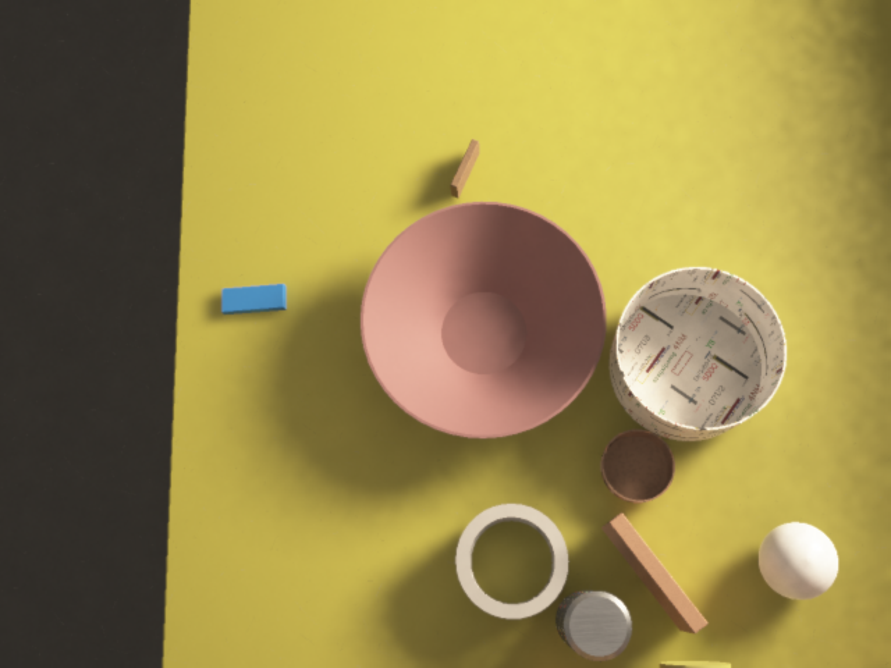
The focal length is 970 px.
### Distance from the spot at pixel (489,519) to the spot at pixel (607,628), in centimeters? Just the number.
15.5

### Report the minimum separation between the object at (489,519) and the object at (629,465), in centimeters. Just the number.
6.3

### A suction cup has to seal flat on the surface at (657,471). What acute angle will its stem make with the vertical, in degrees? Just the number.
0

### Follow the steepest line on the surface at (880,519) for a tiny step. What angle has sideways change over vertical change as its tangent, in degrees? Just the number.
90

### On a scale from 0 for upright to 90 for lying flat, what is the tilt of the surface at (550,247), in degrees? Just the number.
49

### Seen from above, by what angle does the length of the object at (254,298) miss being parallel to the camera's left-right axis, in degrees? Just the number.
4

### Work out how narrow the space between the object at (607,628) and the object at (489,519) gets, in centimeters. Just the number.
0.8

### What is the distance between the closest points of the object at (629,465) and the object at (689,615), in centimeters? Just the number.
1.8

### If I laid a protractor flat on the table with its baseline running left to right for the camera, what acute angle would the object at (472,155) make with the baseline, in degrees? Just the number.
66

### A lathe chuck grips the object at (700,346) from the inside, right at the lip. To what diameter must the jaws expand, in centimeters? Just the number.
14.7

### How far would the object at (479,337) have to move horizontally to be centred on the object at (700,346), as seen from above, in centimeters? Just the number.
19.9

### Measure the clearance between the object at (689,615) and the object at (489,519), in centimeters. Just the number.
4.0

